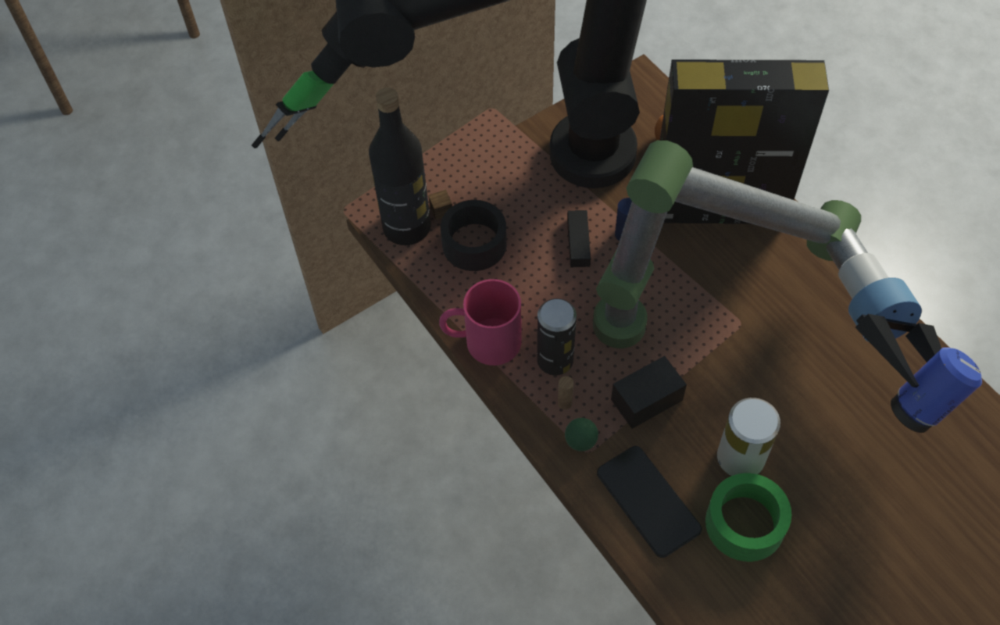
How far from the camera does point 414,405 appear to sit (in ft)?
8.19

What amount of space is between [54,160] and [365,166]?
103.0 cm

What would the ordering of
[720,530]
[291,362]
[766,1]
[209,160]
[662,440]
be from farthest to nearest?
[766,1] → [209,160] → [291,362] → [662,440] → [720,530]

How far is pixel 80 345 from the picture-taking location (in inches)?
102.00

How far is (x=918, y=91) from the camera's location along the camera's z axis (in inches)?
114.75

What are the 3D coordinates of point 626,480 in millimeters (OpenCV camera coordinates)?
(173, 228, 1614)

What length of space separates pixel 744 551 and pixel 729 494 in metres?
0.08

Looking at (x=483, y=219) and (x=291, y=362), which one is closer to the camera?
(x=483, y=219)

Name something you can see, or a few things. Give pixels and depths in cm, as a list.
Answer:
- can (748, 437): 151.9 cm

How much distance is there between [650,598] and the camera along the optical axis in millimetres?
1537

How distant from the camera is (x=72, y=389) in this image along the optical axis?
2.54 meters

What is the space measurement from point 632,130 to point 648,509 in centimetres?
63.4

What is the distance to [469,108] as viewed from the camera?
231.1 centimetres

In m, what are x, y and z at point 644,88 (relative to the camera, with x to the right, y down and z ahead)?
(0.243, -0.376, 1.987)

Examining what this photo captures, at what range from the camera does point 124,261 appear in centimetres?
270.4

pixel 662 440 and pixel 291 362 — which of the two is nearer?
pixel 662 440

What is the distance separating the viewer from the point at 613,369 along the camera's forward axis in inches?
67.37

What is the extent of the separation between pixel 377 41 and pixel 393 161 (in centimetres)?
16.9
